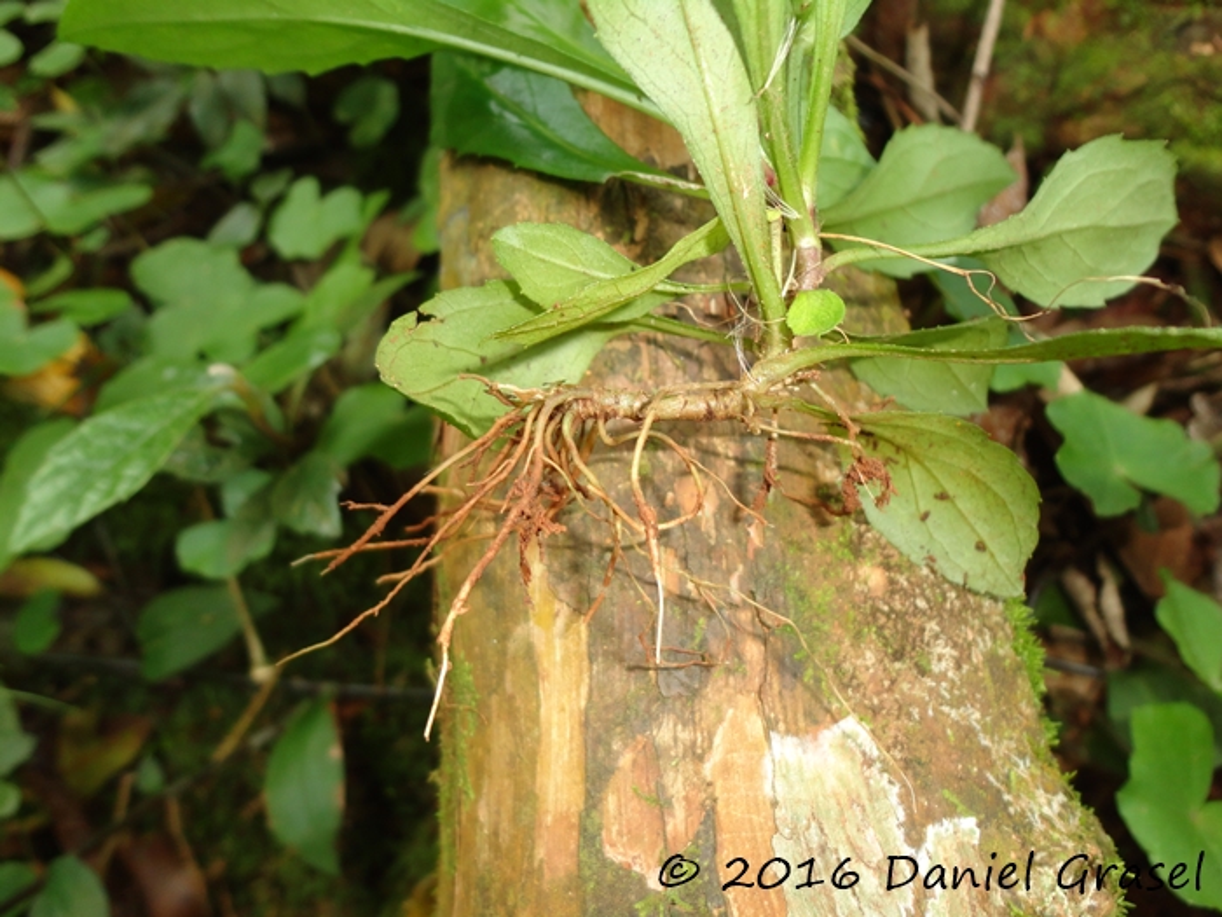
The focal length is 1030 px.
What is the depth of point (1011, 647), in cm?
16.8
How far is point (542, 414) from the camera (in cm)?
15.6
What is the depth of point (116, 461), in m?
0.22
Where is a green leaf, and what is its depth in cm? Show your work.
Position in the image: (1084, 224)
Edges: (999, 276), (1173, 168)
Apparent size = √((1173 − 999)² + (276 − 168)²) = 205 px
Actual size ≈ 3.4 cm
Depth = focal length × actual size ÷ apparent size = 1030 × 3.4 ÷ 205 = 17.1 cm
